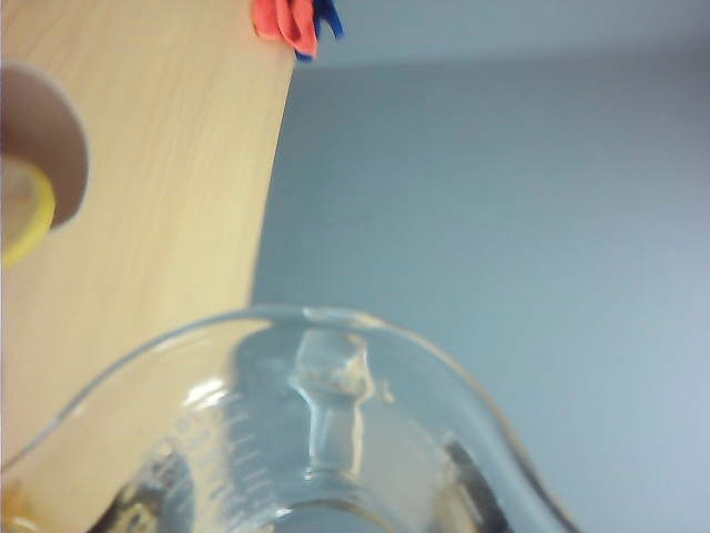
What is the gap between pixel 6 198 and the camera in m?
0.203

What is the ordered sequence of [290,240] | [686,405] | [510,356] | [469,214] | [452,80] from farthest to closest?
[452,80], [290,240], [469,214], [510,356], [686,405]

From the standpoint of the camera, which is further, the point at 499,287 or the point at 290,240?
the point at 290,240

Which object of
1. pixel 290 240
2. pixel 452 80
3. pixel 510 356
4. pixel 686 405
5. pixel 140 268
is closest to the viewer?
pixel 140 268

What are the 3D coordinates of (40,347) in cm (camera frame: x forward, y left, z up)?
(33.8, 21.4, -5.5)

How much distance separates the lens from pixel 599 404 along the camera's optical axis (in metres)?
1.304

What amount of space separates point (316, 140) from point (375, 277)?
0.780m

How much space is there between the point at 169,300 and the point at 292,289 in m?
1.363

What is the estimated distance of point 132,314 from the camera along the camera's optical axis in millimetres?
428

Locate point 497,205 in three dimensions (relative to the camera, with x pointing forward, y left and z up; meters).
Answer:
(1.724, -0.465, 0.201)

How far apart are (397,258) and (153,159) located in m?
1.322

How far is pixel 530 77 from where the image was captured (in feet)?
6.619

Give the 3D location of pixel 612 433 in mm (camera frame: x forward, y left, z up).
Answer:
(1260, -625, -419)

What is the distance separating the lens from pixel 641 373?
131.1 centimetres

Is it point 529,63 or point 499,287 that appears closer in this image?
point 499,287

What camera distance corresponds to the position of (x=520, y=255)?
1.597 meters

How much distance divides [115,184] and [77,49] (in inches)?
3.99

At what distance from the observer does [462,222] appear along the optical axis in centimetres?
173.0

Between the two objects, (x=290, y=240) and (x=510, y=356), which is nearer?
(x=510, y=356)

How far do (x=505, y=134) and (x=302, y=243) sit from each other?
2.833 feet

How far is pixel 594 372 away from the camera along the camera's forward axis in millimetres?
1350

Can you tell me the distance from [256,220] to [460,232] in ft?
3.748

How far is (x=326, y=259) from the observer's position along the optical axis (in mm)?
1850
